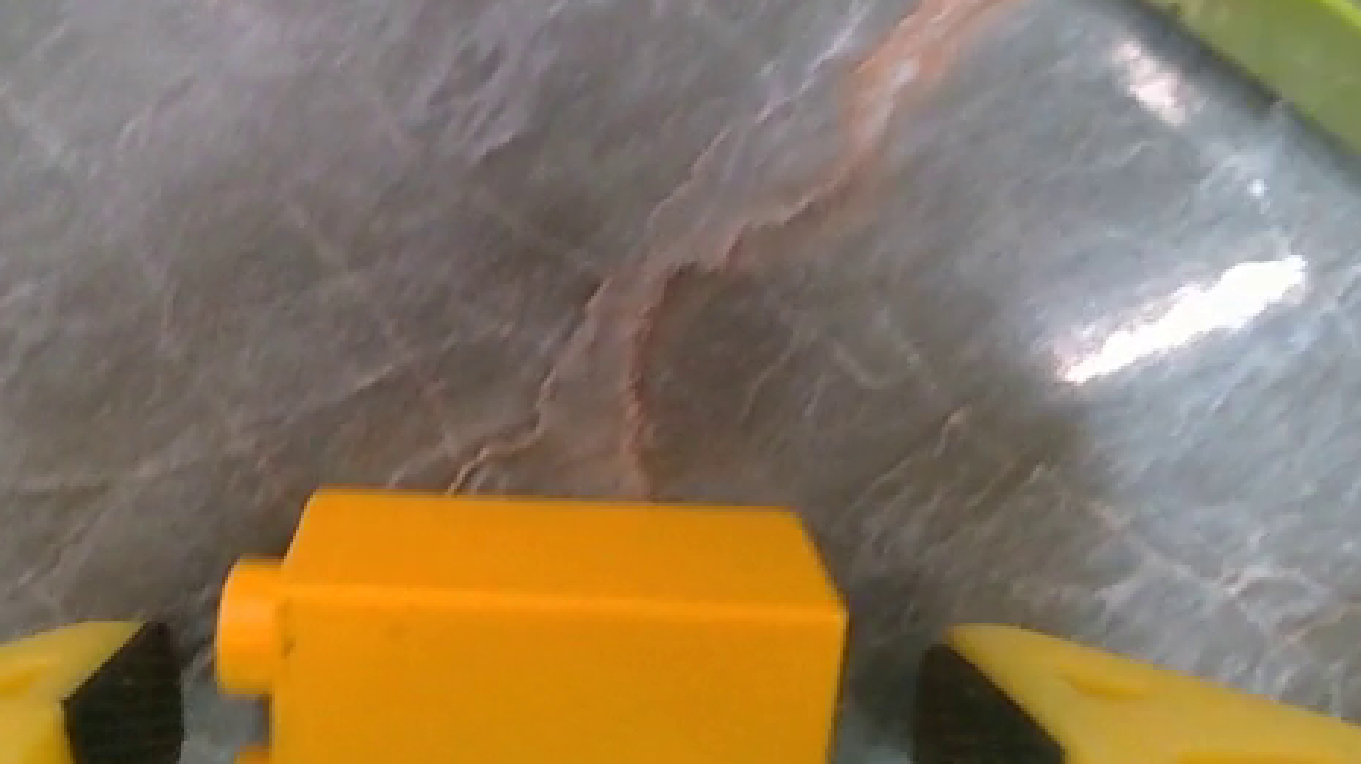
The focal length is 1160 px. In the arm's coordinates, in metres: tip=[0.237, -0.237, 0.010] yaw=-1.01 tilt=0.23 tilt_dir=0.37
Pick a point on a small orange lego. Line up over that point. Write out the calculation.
Small orange lego: at (531, 718)
Going straight down, the gripper lands at: (544, 677)
Gap right in the image ≈ -0.002 m
Gap up in the image ≈ 0.007 m, ignoring height (the point only appears below the landing spot because of the viewpoint)
Image right, in the arm's axes = (cos(yaw), sin(yaw)) = (cos(-1.01), sin(-1.01)) = (0.532, -0.847)
Image up, in the arm's axes = (-sin(yaw), cos(yaw)) = (0.847, 0.532)
Move = gap right × image right + gap up × image up = -0.002 × (0.532, -0.847) + 0.007 × (0.847, 0.532) = (0.005, 0.005) m
Goal = tip + move = (0.237, -0.237) + (0.005, 0.005) = (0.242, -0.232) m
Length of the move = √(0.005² + 0.005²) = 0.007 m
Lined up before moving (within 0.02 m)? 0.007 < 0.02, so yes
